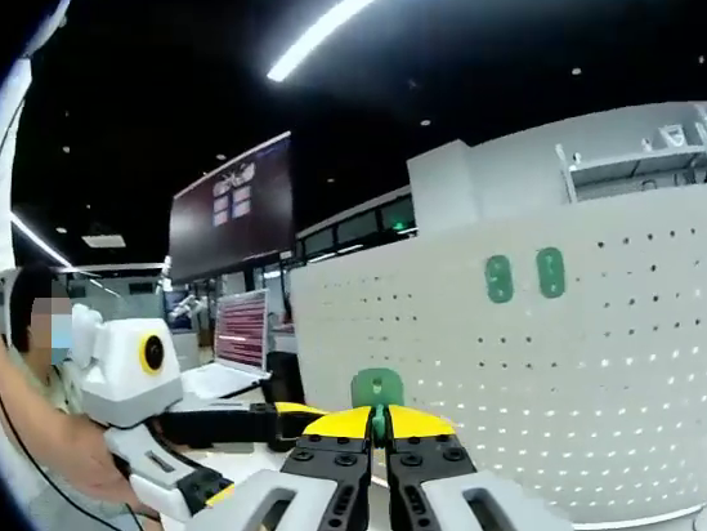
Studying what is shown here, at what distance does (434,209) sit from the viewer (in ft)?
9.129

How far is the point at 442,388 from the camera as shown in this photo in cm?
27.2

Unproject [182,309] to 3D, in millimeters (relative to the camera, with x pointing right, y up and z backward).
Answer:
(-2862, -691, -3850)

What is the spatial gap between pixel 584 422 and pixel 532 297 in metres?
0.139

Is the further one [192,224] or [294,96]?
[294,96]

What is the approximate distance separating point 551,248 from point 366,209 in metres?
4.115

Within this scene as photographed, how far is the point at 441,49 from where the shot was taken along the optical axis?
1515 mm

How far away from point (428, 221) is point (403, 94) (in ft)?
4.446

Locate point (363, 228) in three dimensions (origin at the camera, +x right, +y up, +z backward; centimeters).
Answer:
(16.1, 58.1, -429.5)

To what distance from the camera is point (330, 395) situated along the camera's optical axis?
0.421 m

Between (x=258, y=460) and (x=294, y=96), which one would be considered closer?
(x=258, y=460)

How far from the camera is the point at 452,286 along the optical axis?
0.875 ft

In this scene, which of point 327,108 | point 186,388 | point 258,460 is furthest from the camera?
point 327,108

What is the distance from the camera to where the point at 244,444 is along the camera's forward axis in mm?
163

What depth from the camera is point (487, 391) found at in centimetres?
23.3

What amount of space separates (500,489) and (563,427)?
0.232 m

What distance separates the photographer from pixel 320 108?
2240 millimetres

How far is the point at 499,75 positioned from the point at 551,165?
102.1 cm

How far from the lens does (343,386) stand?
0.395 metres

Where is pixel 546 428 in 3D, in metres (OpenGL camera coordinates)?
(0.186, -0.158, -0.180)

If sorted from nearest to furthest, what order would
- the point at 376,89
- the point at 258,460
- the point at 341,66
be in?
the point at 258,460 → the point at 341,66 → the point at 376,89

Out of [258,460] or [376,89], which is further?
[376,89]

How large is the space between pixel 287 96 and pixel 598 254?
2483 millimetres
